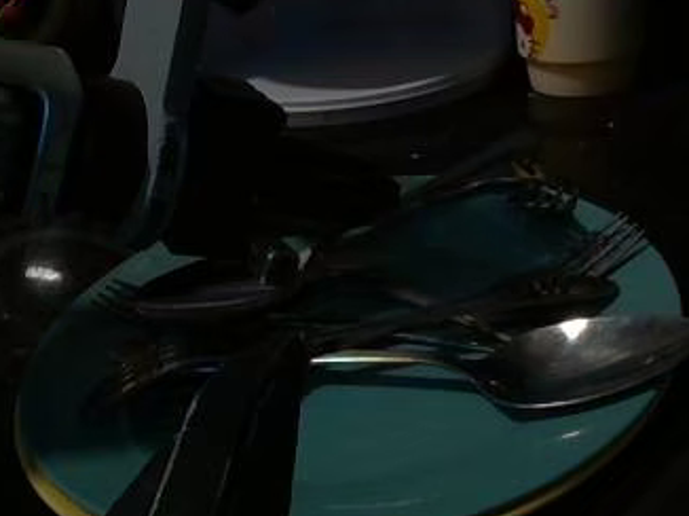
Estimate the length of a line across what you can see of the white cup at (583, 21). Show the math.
True span ≈ 7.8 cm
Opposite edges: (516, 21), (643, 21)
Apparent span = 643 − 516 = 127 px
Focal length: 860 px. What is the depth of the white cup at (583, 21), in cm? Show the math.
Depth = focal length × true span ÷ apparent span = 860 × 7.8 ÷ 127 = 52.8 cm
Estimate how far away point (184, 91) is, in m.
0.27
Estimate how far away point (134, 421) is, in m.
0.26
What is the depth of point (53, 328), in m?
0.31
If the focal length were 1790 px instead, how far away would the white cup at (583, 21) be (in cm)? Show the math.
Depth = focal length × true span ÷ apparent span = 1790 × 7.8 ÷ 127 = 109.9 cm
